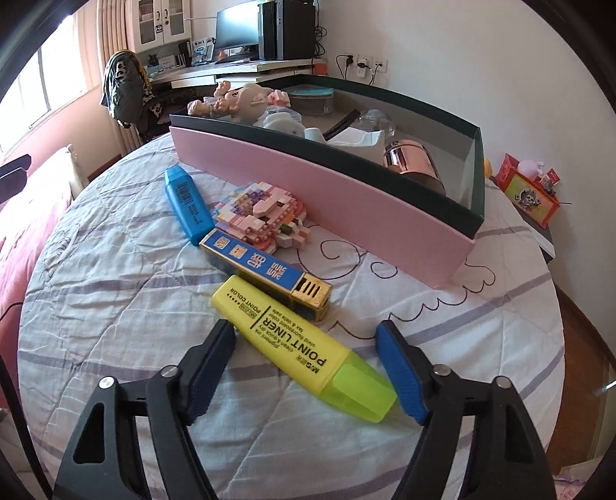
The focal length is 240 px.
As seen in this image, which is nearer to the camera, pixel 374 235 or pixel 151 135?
pixel 374 235

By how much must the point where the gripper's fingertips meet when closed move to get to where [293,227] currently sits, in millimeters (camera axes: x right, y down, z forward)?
(-7, -58, 10)

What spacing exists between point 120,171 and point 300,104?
0.26 meters

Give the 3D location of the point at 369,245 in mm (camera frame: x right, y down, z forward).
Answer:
(41, -11, 144)

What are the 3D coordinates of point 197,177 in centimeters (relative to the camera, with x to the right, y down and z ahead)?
(-10.1, -8.3, 20.1)

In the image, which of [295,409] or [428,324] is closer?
[295,409]

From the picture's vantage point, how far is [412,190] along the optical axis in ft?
0.34

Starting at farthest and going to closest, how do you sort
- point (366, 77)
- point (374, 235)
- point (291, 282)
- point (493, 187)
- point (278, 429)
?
point (366, 77) > point (493, 187) > point (374, 235) > point (291, 282) > point (278, 429)

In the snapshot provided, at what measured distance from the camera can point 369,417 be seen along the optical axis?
82mm

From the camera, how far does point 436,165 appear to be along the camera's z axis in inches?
8.80

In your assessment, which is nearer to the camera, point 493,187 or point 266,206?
point 266,206

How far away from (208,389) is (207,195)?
0.16 metres

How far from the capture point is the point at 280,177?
0.15 meters

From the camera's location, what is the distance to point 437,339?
0.11 metres

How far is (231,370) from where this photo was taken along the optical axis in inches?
4.06

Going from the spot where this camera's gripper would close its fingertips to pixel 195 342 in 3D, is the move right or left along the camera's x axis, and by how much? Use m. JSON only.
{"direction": "left", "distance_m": 0.058}

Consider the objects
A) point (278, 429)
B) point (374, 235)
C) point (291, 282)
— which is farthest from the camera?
point (374, 235)

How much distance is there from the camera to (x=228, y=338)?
102 millimetres

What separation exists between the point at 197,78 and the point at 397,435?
5.075 feet

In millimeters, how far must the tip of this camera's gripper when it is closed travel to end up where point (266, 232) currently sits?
60

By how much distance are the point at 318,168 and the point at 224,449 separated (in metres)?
0.15

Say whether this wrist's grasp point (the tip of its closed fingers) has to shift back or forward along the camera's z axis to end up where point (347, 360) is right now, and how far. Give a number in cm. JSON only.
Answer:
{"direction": "back", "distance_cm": 3.6}

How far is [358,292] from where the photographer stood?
5.13 inches

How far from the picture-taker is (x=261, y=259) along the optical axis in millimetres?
123

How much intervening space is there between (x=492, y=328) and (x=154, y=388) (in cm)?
17.7

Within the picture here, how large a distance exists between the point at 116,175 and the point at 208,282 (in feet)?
0.76

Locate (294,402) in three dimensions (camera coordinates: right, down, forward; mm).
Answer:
(-4, 63, 95)
